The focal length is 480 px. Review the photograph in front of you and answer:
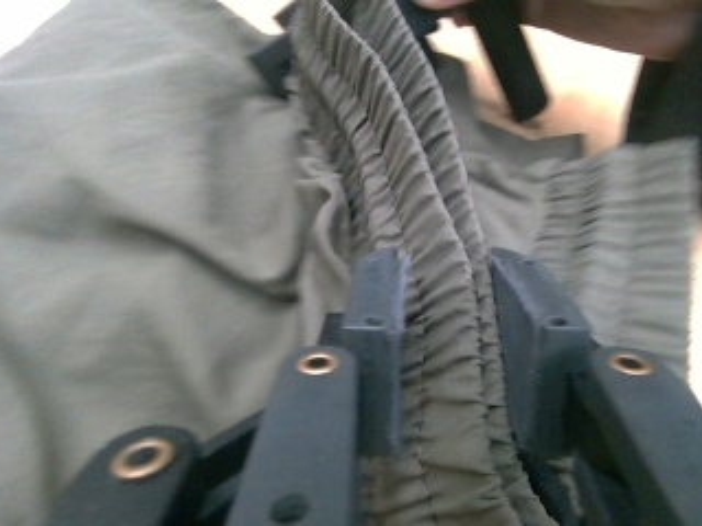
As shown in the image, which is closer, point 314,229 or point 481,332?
point 481,332

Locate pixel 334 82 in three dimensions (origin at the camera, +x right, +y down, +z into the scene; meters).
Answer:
(-0.006, -0.066, 0.174)

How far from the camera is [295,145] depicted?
21.1 centimetres

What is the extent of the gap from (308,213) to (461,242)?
87 mm

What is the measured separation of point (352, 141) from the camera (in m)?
0.169

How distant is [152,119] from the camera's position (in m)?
0.206

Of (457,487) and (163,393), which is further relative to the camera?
(163,393)

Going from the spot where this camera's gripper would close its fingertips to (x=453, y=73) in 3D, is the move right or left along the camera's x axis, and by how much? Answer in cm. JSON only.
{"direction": "right", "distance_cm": 3.8}

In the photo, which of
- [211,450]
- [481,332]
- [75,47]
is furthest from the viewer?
[75,47]

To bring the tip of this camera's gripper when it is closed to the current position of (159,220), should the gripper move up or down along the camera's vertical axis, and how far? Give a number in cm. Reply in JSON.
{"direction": "up", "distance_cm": 2.3}

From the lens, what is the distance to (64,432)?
12.9 cm

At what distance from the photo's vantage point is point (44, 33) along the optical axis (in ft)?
0.774

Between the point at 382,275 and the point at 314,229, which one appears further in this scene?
the point at 314,229

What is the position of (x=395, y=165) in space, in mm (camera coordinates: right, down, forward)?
(13, -28, 137)

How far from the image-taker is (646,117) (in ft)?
0.763

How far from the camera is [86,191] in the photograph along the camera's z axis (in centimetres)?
18.3

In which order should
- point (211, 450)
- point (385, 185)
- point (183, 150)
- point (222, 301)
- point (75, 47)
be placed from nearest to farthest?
point (211, 450), point (385, 185), point (222, 301), point (183, 150), point (75, 47)

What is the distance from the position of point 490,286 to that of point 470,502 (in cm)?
4.3

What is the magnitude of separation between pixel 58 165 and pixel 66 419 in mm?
100

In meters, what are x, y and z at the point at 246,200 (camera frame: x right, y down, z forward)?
(-0.041, -0.025, 0.195)

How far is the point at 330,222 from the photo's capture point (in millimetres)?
172

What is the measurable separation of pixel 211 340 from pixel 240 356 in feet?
0.035

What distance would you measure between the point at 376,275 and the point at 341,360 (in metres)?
0.026

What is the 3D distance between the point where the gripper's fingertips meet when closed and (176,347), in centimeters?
8.8

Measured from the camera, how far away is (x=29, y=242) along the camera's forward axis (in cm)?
17.6

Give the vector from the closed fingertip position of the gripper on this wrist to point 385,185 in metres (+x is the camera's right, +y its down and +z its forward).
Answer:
(-0.010, -0.031, 0.029)

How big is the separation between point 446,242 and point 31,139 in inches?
6.70
